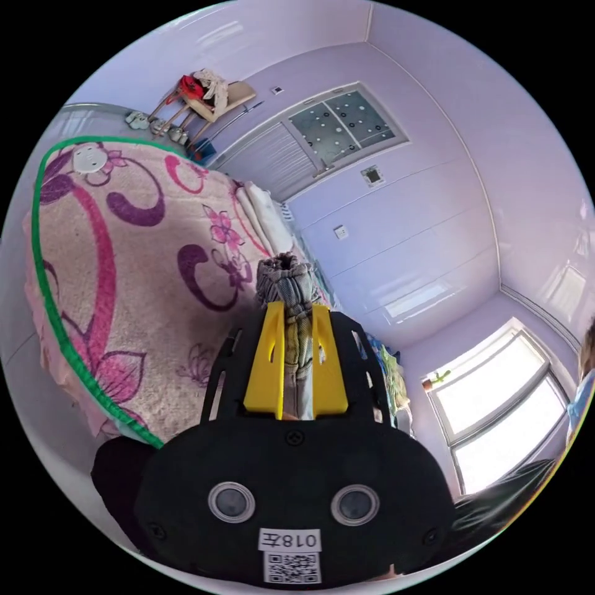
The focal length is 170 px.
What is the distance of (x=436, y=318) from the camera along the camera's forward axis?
1.832 meters

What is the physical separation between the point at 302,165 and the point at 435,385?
2.706m

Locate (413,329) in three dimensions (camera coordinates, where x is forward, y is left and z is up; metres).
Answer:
(1.931, -1.455, -0.348)

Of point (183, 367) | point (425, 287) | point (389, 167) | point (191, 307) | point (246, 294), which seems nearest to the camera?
point (183, 367)

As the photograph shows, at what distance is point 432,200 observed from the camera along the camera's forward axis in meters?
1.296

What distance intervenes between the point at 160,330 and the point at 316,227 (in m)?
1.673

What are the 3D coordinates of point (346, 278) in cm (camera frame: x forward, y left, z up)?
(178.6, -49.5, 24.9)

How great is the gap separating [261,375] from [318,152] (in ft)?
6.433

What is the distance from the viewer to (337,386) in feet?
0.226

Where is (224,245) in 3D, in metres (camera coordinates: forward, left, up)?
(0.353, 0.165, 0.126)

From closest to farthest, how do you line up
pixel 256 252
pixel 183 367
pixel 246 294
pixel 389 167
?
pixel 183 367 < pixel 246 294 < pixel 256 252 < pixel 389 167

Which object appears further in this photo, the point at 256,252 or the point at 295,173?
the point at 295,173

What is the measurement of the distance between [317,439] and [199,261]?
288 mm

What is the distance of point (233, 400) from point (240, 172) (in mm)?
2040

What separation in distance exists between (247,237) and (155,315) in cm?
38.9

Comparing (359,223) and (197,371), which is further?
(359,223)

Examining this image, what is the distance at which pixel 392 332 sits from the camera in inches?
77.97

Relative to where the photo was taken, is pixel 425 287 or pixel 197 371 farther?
pixel 425 287

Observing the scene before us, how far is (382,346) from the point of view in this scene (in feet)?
5.811

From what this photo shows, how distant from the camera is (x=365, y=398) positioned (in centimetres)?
6.2

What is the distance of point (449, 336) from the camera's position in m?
1.719

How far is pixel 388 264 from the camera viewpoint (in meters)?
1.665

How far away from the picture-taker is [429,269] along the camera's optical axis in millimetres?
1608
